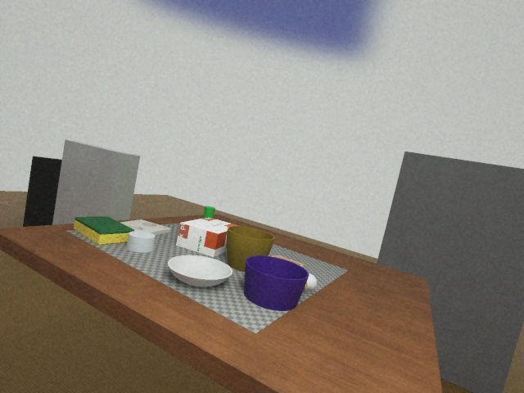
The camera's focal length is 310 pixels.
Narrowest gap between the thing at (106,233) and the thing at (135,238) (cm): 1
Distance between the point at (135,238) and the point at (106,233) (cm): 6
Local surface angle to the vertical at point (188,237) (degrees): 0
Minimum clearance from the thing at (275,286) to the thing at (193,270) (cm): 2
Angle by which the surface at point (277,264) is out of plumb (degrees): 8
